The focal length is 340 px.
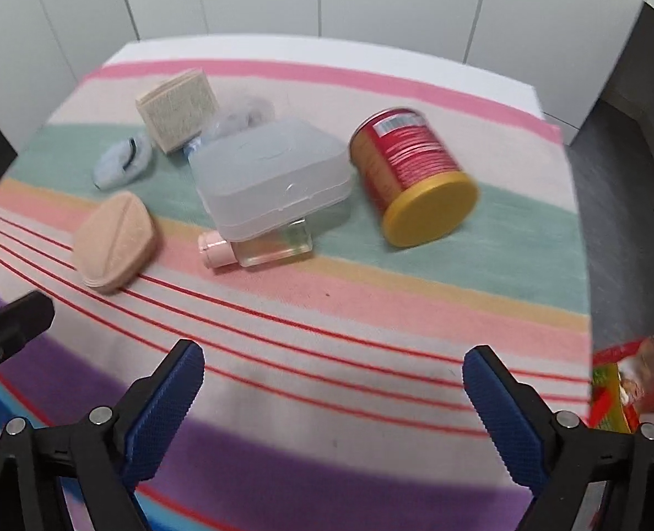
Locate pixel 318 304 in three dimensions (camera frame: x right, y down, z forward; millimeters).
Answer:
(-5, 21, 182)

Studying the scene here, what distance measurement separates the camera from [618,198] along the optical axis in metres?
0.790

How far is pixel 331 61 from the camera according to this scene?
28.8 cm

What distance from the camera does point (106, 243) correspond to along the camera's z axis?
7.16 inches

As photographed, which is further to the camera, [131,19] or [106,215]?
[131,19]

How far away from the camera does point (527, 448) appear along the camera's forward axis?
6.5 cm

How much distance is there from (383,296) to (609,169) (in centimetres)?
121.1

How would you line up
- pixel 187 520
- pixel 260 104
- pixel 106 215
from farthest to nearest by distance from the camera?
pixel 260 104
pixel 106 215
pixel 187 520

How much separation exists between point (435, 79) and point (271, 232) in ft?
0.762

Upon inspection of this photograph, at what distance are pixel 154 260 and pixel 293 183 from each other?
0.105m

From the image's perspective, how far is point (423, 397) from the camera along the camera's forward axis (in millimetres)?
158

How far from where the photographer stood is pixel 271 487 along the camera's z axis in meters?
0.139

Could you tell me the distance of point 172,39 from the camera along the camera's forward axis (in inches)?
13.23

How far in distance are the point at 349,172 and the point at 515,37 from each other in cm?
92.4

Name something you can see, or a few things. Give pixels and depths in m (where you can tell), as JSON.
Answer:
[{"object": "red-handled bag", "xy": [643, 384]}, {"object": "clear box", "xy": [271, 174]}, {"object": "pink-capped bottle", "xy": [257, 243], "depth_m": 0.173}, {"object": "red can", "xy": [406, 174], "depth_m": 0.158}]

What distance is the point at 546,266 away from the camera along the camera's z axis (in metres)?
0.190

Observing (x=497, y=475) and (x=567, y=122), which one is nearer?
(x=497, y=475)

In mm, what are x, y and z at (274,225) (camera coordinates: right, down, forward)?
(-26, -20, 166)
